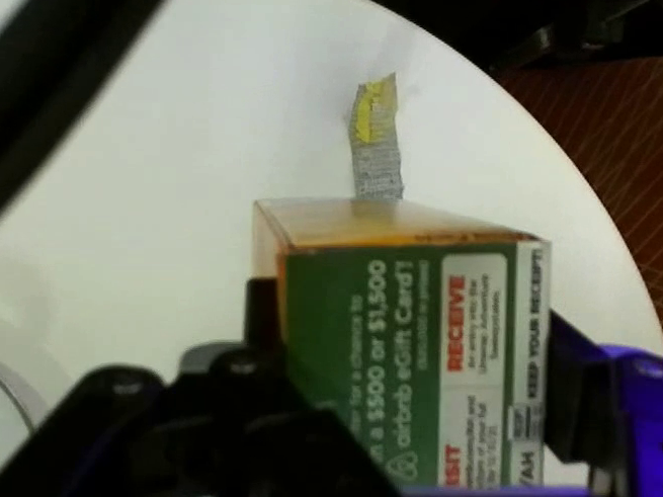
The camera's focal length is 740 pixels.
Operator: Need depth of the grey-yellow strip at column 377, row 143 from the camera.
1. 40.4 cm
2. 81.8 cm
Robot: 1
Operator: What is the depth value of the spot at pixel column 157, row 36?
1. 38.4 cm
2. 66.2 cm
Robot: 1
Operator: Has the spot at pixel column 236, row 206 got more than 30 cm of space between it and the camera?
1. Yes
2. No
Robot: 1
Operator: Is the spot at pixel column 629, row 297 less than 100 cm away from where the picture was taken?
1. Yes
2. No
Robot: 1
